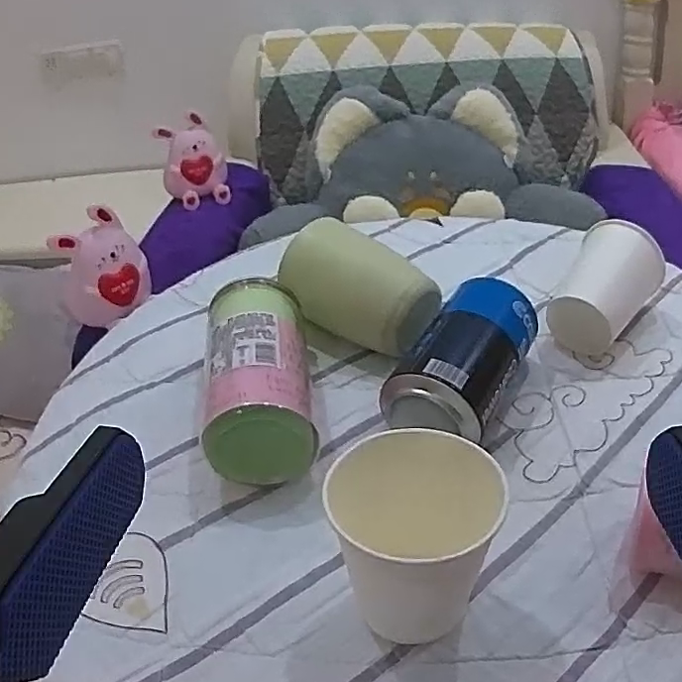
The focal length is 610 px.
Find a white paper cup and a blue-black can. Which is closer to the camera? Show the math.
White paper cup: pixel (616, 272), depth ≈ 41.9 cm
Blue-black can: pixel (451, 384), depth ≈ 32.8 cm
Depths: 32.8 < 41.9
Closer to the camera: blue-black can
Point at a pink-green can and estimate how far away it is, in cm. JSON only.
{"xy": [258, 433], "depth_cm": 31.5}
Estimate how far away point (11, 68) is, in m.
1.318
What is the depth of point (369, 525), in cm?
25.3
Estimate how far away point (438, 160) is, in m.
1.045
